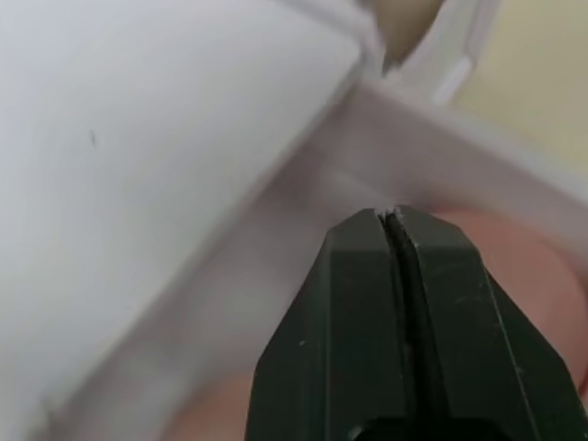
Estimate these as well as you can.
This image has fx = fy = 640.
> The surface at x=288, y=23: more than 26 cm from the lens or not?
No.
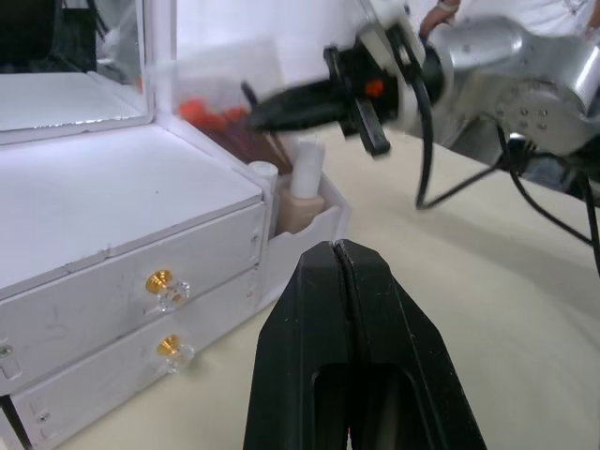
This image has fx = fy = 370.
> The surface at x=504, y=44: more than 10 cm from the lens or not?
Yes.
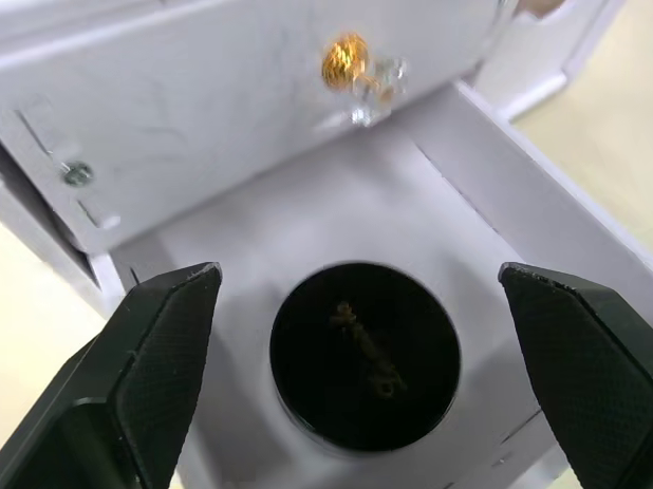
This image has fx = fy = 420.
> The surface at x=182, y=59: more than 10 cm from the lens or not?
No.
